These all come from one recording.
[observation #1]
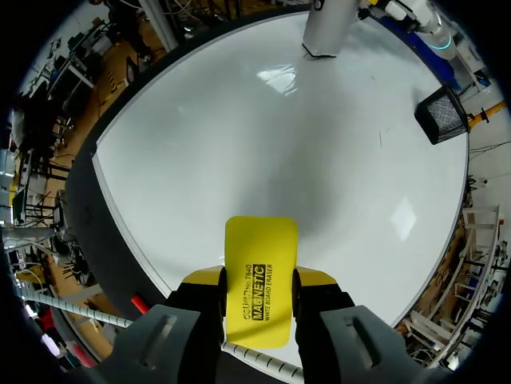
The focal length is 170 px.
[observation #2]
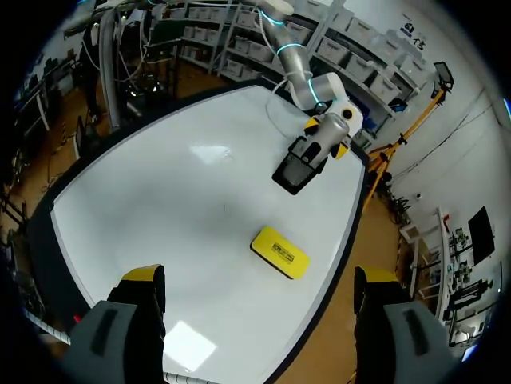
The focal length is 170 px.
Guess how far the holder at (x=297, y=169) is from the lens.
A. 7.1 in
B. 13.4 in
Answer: B
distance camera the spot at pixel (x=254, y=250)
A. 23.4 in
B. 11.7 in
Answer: B
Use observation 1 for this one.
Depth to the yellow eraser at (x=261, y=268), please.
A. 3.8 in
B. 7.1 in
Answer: A
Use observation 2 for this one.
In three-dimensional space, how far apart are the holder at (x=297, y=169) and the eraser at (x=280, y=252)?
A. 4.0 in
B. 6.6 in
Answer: B
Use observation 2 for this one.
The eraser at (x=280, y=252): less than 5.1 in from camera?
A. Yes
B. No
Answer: B
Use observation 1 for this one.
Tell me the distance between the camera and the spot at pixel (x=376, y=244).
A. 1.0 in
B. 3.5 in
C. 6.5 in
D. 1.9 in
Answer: C
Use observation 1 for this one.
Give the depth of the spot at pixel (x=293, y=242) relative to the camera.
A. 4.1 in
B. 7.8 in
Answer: A
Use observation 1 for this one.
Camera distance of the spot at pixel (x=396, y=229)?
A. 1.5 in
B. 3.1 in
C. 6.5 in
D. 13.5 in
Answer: C
